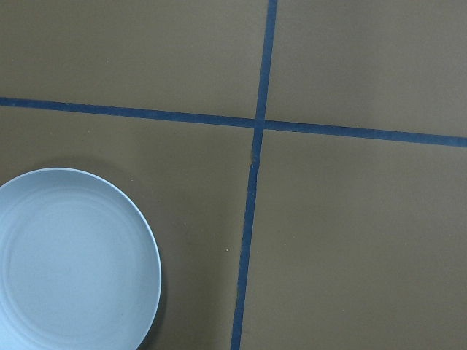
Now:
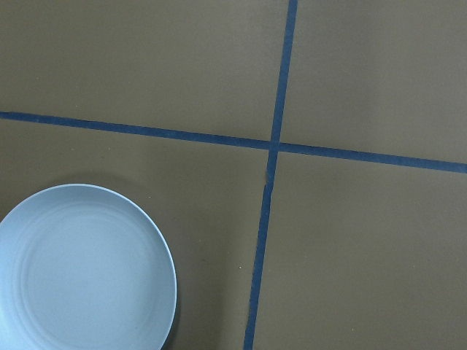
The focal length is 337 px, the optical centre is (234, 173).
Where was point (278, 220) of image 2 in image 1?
[265, 200]
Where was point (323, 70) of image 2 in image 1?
[309, 43]
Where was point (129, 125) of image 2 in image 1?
[109, 106]
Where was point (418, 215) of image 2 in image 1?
[409, 191]
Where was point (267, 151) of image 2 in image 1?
[252, 129]
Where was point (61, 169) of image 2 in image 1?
[40, 154]
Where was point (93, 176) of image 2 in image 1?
[73, 160]
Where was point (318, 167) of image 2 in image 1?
[305, 144]
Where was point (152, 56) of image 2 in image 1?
[131, 33]
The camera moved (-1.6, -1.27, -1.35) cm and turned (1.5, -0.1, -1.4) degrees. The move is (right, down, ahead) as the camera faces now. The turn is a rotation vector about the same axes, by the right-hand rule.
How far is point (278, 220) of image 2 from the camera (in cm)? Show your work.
Same point in image 1: (265, 200)
Lens distortion: small
Without the rotation = (265, 200) rotated by (-1.5, 0.1, 1.4) degrees = (265, 210)
Parallax in x = 265 - 278 = -13 px
Pixels from centre = 265 - 234 = 31 px
Depth = (focal length × move right - pixels from centre × move ahead) / parallax = (337 × (-1.6) - 31 × (-1.35)) / (-13) = (-539.2 - (-41.85)) / (-13) = -497.35 / (-13) = 38.3 cm
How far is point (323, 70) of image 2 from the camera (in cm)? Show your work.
Same point in image 1: (309, 43)
Lens distortion: small
Without the rotation = (309, 43) rotated by (-1.5, 0.1, 1.4) degrees = (312, 55)
Parallax in y = 55 - 70 = -15 px
Pixels from centre = 55 - 173 = -118 px
Depth = (focal length × move down - pixels from centre × move ahead) / parallax = (337 × (-1.27) - (-118) × (-1.35)) / (-15) = (-427.99 - 159.3) / (-15) = -587.29 / (-15) = 39.2 cm
